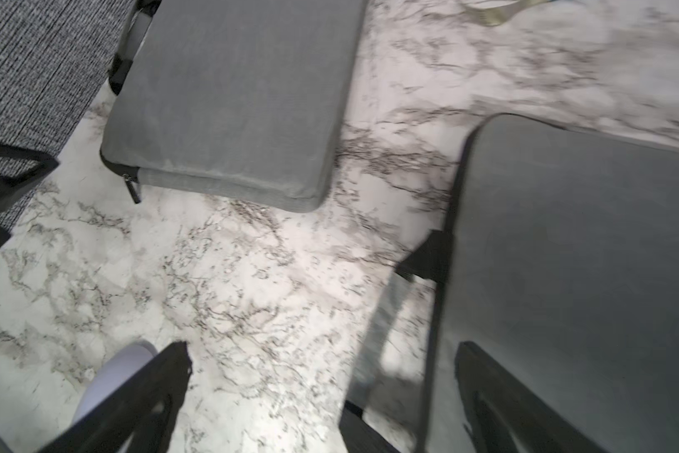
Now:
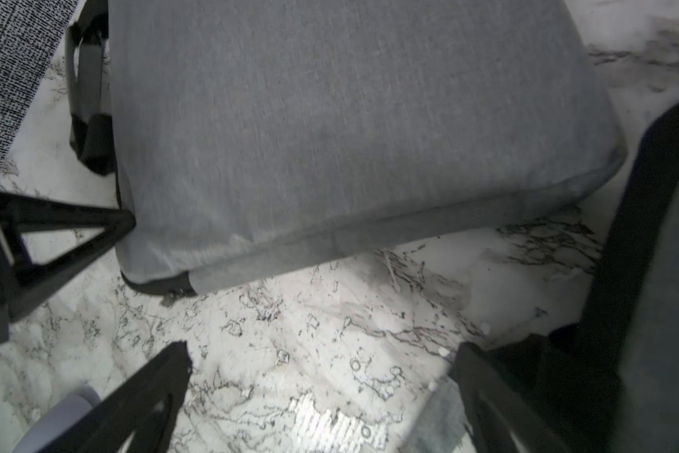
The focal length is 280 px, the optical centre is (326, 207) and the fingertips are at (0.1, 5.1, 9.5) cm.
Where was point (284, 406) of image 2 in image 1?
[300, 314]
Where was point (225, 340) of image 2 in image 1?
[256, 283]
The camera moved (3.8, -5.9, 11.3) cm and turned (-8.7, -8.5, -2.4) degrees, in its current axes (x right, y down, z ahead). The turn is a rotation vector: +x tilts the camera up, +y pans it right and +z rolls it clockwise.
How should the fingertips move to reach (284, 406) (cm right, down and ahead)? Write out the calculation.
In image 1: (300, 314)
Lens distortion: small
With the camera's turn undone = (300, 314) rotated by (8.7, 8.5, 2.4) degrees = (339, 267)
Parallax in y = 267 − 406 = -139 px
Pixels from centre = 267 − 207 = 60 px
Depth = (focal length × move down − pixels from centre × move ahead) ÷ parallax = (280 × (-5.9) − 60 × 11.3) ÷ (-139) = (-1652 − 678) ÷ (-139) = -2330 ÷ (-139) = 16.8 cm
Right of the camera ≈ -2.5 cm
Down from the camera ≈ 11.1 cm
From the fingertips = (right, down, depth) − fingertips = (-2.5, 11.1, 16.8) − (0.1, 5.1, 9.5) = (-2.6, 6.0, 7.3) cm
If I closed now, would that point be between the fingertips? no
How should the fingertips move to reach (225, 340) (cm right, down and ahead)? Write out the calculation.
In image 1: (256, 283)
Lens distortion: small
With the camera's turn undone = (256, 283) rotated by (8.7, 8.5, 2.4) degrees = (298, 235)
Parallax in y = 235 − 340 = -105 px
Pixels from centre = 235 − 207 = 28 px
Depth = (focal length × move down − pixels from centre × move ahead) ÷ parallax = (280 × (-5.9) − 28 × 11.3) ÷ (-105) = (-1652 − 316.4) ÷ (-105) = -1968.4 ÷ (-105) = 18.7 cm
Right of the camera ≈ -6.8 cm
Down from the camera ≈ 8.4 cm
From the fingertips = (right, down, depth) − fingertips = (-6.8, 8.4, 18.7) − (0.1, 5.1, 9.5) = (-6.9, 3.3, 9.2) cm
If I closed now, would that point be between the fingertips? no
